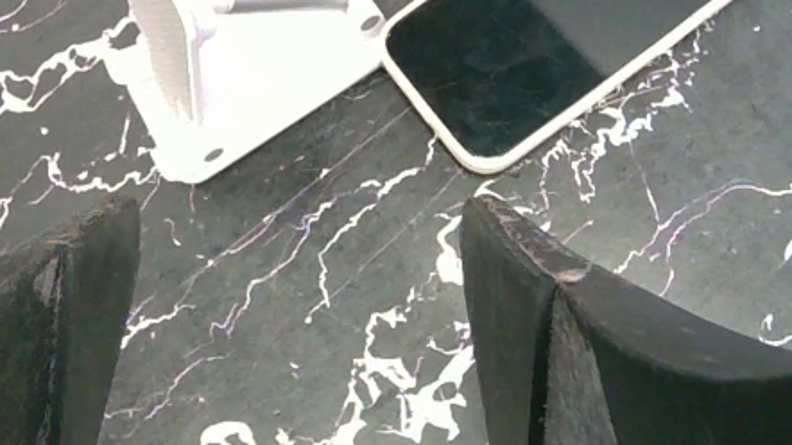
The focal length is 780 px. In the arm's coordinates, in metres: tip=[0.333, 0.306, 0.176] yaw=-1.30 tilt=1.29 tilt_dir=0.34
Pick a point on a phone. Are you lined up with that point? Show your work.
Phone: at (574, 2)
Spot straight below the gripper: (408, 329)
Offset right in the picture ≈ 0.075 m
Offset up in the picture ≈ 0.124 m
Picture right, in the arm's axes = (cos(yaw), sin(yaw)) = (cos(-1.30), sin(-1.30)) = (0.267, -0.964)
Picture up, in the arm's axes = (-sin(yaw), cos(yaw)) = (0.964, 0.267)
Move = offset right × picture right + offset up × picture up = 0.075 × (0.267, -0.964) + 0.124 × (0.964, 0.267) = (0.140, -0.039) m
New position = tip + move = (0.333, 0.306) + (0.140, -0.039) = (0.473, 0.267) m
Length of the move = √(0.140² + (-0.039)²) = 0.145 m
Lined up (within 0.02 m)? 0.145 ≥ 0.02, so no
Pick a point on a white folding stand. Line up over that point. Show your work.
White folding stand: at (258, 31)
Spot straight below the gripper: (408, 329)
Offset right in the picture ≈ -0.058 m
Offset up in the picture ≈ 0.127 m
Picture right, in the arm's axes = (cos(yaw), sin(yaw)) = (cos(-1.30), sin(-1.30)) = (0.267, -0.964)
Picture up, in the arm's axes = (-sin(yaw), cos(yaw)) = (0.964, 0.267)
Move = offset right × picture right + offset up × picture up = -0.058 × (0.267, -0.964) + 0.127 × (0.964, 0.267) = (0.107, 0.090) m
New position = tip + move = (0.333, 0.306) + (0.107, 0.090) = (0.440, 0.396) m
Length of the move = √(0.107² + 0.090²) = 0.140 m
Lined up to begin with (within 0.02 m)? 0.140 ≥ 0.02, so no
